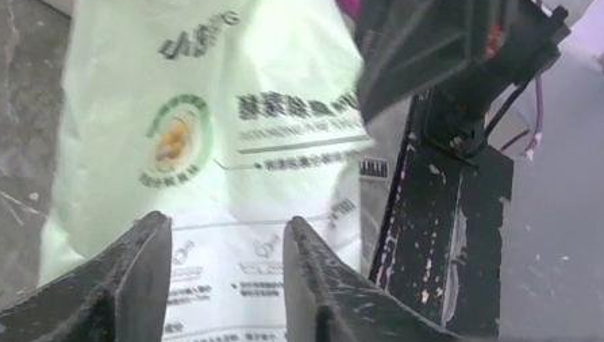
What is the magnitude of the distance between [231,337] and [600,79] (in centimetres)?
78.3

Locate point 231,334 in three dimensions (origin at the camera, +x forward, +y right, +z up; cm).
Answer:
(27.7, -3.4, -7.8)

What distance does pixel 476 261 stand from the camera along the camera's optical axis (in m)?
0.54

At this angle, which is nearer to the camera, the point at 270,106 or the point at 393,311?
the point at 393,311

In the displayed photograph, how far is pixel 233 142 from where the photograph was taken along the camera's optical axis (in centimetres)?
27.4

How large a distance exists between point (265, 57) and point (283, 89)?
0.02 m

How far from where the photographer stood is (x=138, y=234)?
0.12 metres

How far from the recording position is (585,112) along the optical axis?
2.613 ft

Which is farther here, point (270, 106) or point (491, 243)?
point (491, 243)

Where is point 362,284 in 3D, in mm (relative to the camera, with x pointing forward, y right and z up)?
(101, 10, -19)

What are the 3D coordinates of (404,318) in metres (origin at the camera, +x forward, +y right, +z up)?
(0.087, 0.015, -0.021)

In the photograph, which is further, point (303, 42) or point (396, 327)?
point (303, 42)

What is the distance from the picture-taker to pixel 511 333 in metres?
0.51

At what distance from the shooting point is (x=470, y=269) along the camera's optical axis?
533mm

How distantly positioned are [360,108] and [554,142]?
1.664ft

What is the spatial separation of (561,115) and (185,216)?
2.071 feet

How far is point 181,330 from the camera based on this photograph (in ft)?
0.88

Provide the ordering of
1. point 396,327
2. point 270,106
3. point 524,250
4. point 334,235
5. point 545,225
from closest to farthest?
point 396,327 < point 270,106 < point 334,235 < point 524,250 < point 545,225

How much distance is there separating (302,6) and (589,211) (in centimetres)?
51.1

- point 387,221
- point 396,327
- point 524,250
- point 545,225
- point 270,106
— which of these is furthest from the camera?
point 545,225

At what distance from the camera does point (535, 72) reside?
581 millimetres

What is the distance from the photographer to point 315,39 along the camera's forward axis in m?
0.28

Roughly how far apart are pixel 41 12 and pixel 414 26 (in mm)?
362
